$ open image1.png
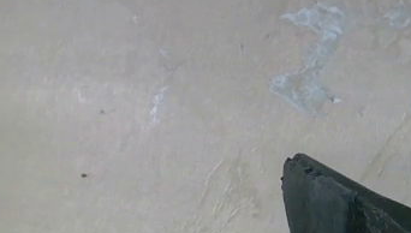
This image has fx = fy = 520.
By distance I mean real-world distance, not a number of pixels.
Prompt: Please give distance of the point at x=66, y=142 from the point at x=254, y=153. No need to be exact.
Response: 12 cm

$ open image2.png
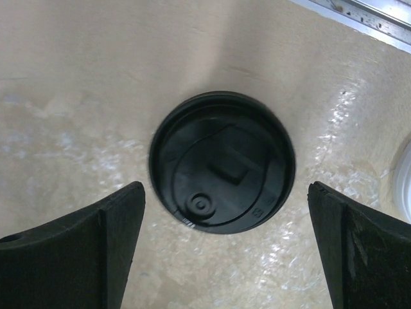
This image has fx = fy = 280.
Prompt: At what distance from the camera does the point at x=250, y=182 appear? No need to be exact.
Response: 17 cm

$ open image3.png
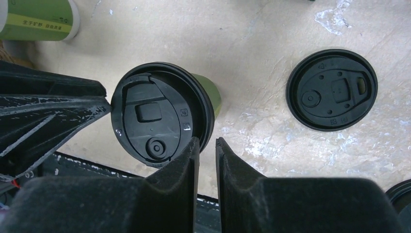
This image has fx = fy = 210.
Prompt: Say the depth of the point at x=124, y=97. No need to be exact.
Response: 16 cm

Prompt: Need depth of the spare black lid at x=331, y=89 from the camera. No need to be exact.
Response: 22 cm

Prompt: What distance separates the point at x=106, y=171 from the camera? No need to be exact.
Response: 34 cm

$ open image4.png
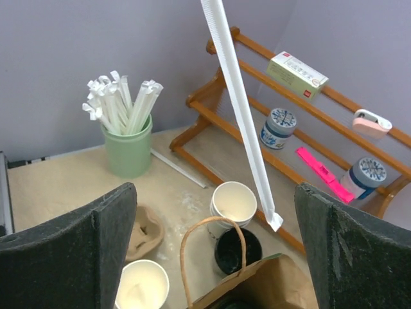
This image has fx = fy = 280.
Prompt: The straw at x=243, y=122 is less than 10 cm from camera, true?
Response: No

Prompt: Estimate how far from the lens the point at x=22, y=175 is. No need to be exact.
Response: 66 cm

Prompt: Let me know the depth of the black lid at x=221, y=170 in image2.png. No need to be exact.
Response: 17 cm

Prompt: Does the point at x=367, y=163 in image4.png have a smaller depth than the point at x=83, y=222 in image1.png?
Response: No

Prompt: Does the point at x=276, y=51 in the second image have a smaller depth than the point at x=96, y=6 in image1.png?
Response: Yes

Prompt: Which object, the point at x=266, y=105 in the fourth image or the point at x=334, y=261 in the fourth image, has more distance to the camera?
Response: The point at x=266, y=105 in the fourth image

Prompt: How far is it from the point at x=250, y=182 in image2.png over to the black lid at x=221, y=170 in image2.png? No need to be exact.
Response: 2 cm

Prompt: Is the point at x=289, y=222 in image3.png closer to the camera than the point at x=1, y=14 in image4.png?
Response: Yes

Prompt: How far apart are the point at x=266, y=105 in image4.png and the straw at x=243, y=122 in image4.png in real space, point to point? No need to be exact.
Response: 55 cm

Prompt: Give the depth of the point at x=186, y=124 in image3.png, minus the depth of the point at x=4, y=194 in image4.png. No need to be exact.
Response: -46 cm

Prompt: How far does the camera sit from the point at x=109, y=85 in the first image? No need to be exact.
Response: 32 cm

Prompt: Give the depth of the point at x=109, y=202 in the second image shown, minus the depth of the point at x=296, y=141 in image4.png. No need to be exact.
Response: -54 cm

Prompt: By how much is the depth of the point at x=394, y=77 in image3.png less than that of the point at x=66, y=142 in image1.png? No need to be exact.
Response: 11 cm

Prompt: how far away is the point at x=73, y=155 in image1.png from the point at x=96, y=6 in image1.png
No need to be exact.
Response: 9 cm

